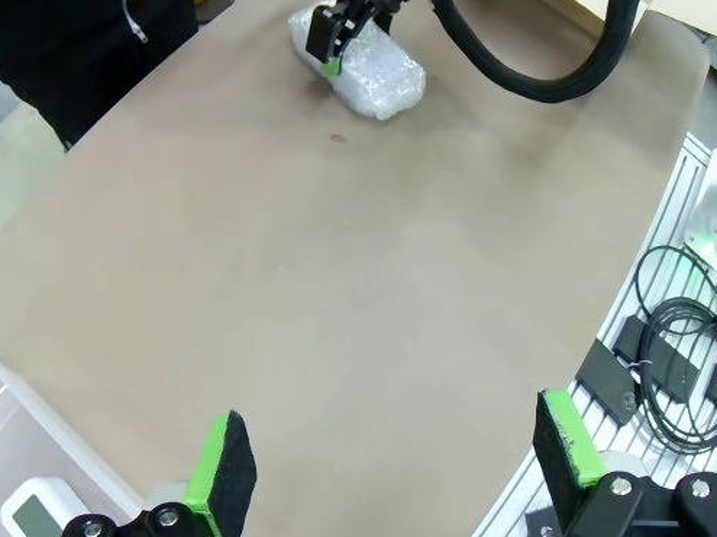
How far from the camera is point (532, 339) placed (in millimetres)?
520

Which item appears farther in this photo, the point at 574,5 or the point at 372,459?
the point at 574,5

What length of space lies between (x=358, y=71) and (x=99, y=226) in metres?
0.324

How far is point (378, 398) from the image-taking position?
0.490 metres

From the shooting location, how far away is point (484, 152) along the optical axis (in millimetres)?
580

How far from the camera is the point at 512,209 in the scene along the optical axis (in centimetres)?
56.2

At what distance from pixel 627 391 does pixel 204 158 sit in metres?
0.618

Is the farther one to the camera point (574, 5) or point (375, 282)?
point (574, 5)

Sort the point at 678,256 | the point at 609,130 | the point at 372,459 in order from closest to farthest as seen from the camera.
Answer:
the point at 372,459
the point at 609,130
the point at 678,256

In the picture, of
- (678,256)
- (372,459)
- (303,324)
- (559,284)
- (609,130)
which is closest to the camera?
(372,459)

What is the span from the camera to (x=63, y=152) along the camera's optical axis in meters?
1.508

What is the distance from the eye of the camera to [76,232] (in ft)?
1.670

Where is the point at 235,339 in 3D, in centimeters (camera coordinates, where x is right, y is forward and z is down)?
(-11.9, 49.3, 6.8)

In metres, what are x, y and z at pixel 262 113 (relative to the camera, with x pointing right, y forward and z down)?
(-0.108, 0.570, -0.175)

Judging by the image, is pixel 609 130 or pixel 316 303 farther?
pixel 609 130

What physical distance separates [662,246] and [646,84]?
254 mm

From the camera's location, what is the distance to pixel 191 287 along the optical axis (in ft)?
1.654

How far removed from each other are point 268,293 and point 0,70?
19.29 inches

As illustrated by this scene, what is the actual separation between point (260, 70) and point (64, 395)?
1.395 ft

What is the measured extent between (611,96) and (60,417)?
0.764 metres

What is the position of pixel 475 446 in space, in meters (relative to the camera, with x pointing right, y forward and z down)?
(0.114, 0.483, 0.174)

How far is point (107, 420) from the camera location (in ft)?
1.497

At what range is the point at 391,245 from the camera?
1.761ft
